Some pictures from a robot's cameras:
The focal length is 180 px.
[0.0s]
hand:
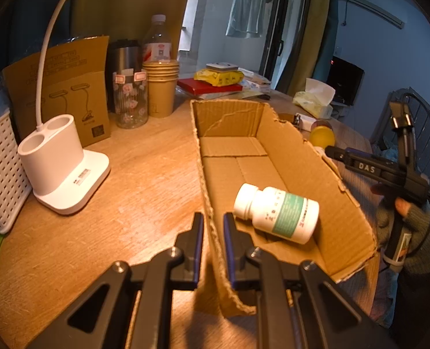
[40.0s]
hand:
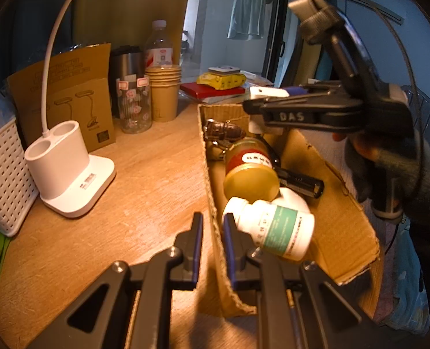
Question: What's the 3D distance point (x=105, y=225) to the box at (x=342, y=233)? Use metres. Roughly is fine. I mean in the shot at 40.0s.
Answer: 0.23

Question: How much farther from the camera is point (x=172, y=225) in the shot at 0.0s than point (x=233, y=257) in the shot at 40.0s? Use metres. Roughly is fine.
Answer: 0.09

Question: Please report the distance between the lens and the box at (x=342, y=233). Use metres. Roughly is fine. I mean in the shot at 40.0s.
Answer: 0.12

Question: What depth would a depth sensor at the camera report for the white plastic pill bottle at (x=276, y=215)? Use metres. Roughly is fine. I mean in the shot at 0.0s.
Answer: 0.14

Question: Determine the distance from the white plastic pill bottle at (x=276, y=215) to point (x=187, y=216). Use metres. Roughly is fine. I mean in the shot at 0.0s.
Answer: 0.09

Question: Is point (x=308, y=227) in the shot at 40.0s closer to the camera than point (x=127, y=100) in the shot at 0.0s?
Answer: yes

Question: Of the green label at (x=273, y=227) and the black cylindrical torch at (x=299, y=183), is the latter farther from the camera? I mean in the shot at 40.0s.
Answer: yes

